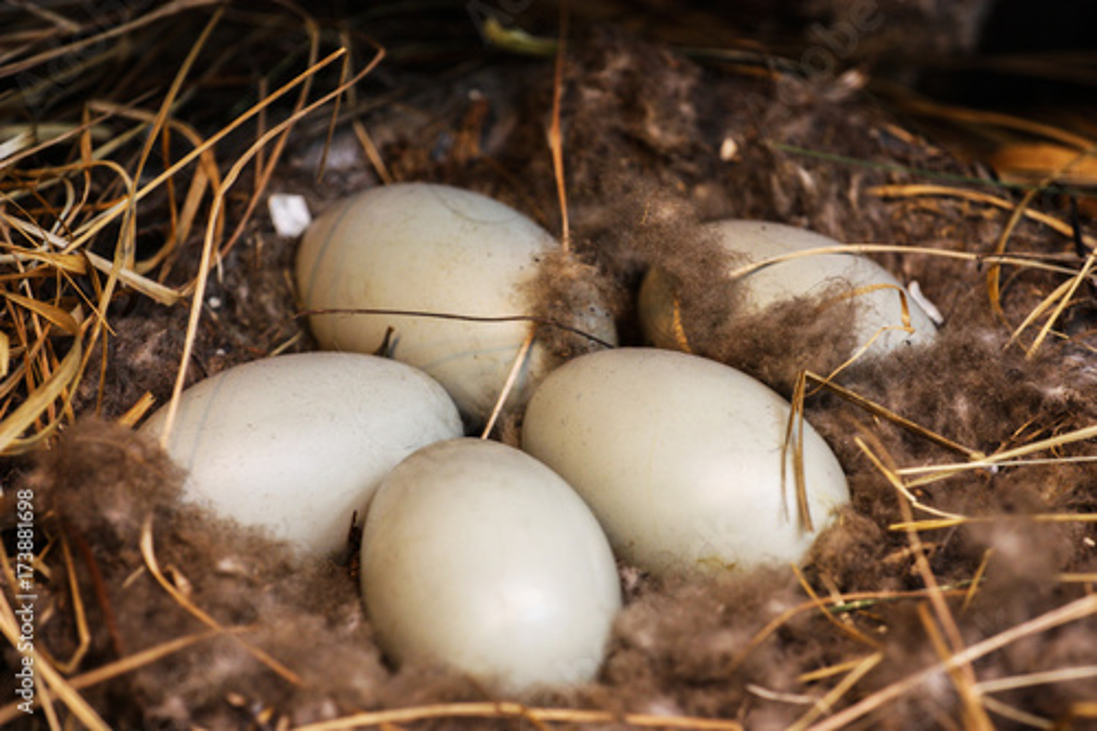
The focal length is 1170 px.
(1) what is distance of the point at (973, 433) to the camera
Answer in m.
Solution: 0.231 meters.
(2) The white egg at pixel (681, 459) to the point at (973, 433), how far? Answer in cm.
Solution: It's about 6.5 centimeters.
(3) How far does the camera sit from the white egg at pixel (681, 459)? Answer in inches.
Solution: 8.2 inches, roughly.
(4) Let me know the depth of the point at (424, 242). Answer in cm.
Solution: 24.5 centimeters.
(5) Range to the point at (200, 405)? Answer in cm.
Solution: I'd estimate 21.7 centimeters.
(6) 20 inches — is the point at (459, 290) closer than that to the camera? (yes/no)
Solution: Yes
